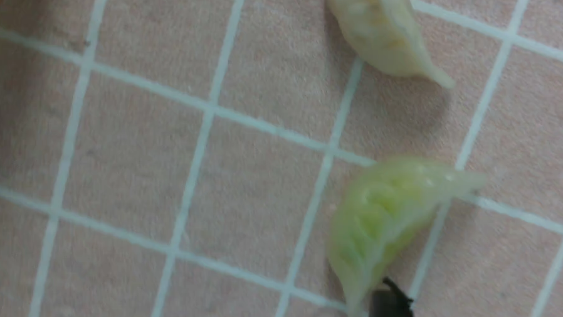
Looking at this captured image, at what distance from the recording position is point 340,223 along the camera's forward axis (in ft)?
0.596

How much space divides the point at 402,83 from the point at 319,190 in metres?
0.043

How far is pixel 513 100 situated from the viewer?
177 mm

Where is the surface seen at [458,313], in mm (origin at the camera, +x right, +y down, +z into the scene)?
(59, 52, 185)

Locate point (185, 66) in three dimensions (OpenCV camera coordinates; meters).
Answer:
(-0.031, -0.030, 0.186)

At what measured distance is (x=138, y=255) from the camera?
0.194 m

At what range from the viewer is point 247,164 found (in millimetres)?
187

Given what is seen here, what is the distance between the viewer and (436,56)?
7.00 inches

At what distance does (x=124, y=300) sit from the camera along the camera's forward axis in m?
0.196

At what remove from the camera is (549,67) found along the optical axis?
17.5 cm

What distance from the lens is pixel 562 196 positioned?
178 millimetres

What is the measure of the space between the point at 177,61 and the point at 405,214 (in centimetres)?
8.8

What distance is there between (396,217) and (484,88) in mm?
49

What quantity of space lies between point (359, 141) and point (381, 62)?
0.084 feet

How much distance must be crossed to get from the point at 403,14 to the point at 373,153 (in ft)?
0.142

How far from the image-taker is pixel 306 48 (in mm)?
181

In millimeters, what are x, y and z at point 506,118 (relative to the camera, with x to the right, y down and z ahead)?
(71, -12, 178)

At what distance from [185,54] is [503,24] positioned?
0.100 metres
